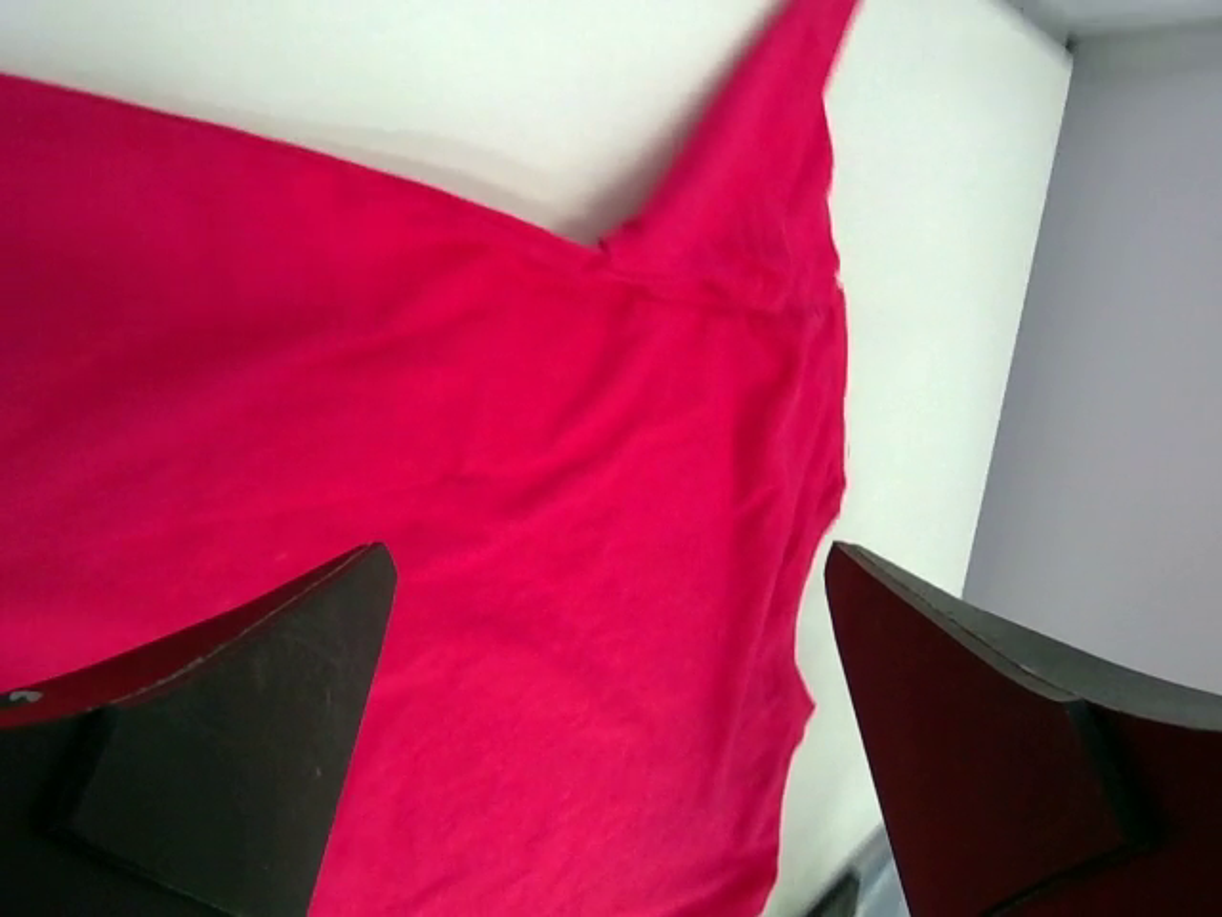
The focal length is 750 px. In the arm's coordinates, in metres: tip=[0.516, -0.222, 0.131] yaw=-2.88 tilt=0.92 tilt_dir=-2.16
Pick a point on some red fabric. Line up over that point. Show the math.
Red fabric: pixel (281, 358)
Where the gripper would land: (335, 434)
Offset right in the image ~ -0.013 m
Offset up in the image ~ 0.025 m
Image right, in the arm's axes = (cos(yaw), sin(yaw)) = (cos(-2.88), sin(-2.88)) = (-0.966, -0.259)
Image up, in the arm's axes = (-sin(yaw), cos(yaw)) = (0.259, -0.966)
Move = offset right * image right + offset up * image up = -0.013 * (-0.966, -0.259) + 0.025 * (0.259, -0.966) = (0.019, -0.021) m
New position = tip + move = (0.516, -0.222) + (0.019, -0.021) = (0.535, -0.243) m
Length of the move = sqrt(0.019**2 + (-0.021)**2) = 0.028 m
Lined up to begin with (within 0.02 m)? 0.028 >= 0.02, so no
